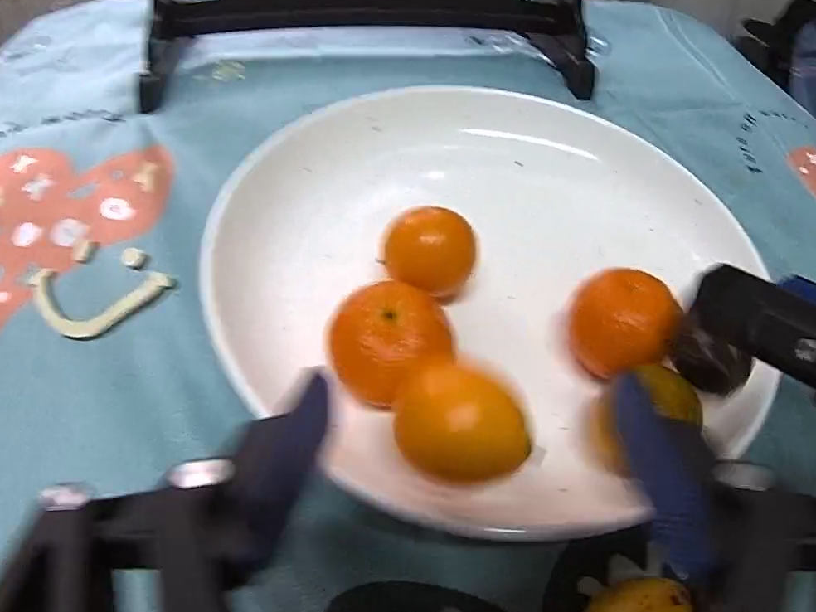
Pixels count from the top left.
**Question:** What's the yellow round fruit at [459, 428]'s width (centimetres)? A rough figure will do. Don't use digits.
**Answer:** four centimetres

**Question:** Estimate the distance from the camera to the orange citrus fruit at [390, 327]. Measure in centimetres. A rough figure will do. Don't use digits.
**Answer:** sixteen centimetres

